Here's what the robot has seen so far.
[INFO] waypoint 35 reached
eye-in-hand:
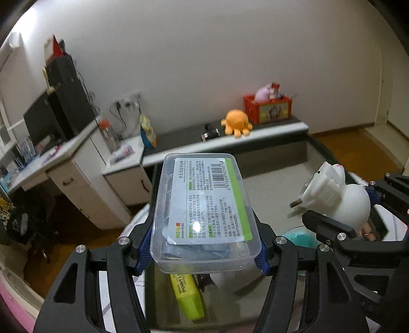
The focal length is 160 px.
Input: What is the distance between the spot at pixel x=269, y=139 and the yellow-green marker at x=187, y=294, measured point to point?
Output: 251 mm
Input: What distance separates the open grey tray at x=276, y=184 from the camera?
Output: 237 mm
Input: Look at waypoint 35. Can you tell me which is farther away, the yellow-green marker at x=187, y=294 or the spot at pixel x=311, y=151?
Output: the spot at pixel x=311, y=151
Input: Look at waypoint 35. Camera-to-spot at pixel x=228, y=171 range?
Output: 112 mm
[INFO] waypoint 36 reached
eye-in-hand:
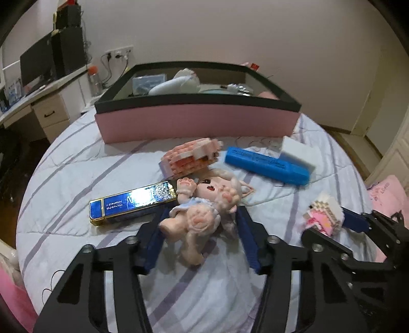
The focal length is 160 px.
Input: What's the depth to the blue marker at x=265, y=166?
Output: 155 mm
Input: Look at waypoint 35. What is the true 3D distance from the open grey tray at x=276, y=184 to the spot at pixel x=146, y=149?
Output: 970 mm
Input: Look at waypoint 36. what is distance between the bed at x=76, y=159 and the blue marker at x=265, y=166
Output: 230 mm
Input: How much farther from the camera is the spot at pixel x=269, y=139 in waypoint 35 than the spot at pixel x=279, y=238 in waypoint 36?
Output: 170 mm
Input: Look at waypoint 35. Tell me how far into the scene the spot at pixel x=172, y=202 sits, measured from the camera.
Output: 90 mm
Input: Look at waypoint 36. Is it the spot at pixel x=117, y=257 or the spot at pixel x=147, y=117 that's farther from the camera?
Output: the spot at pixel x=147, y=117
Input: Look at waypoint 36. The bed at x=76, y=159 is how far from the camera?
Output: 158 mm
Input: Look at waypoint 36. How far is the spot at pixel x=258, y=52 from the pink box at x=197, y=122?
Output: 1368 mm
